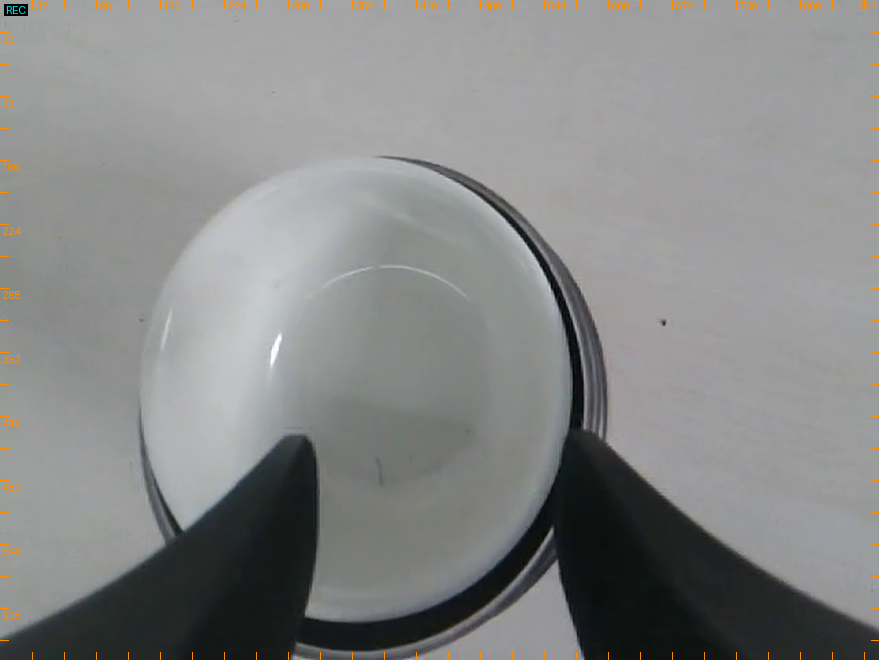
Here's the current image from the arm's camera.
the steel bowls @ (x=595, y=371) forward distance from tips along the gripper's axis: 0.124 m
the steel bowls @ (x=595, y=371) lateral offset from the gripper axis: right by 0.060 m
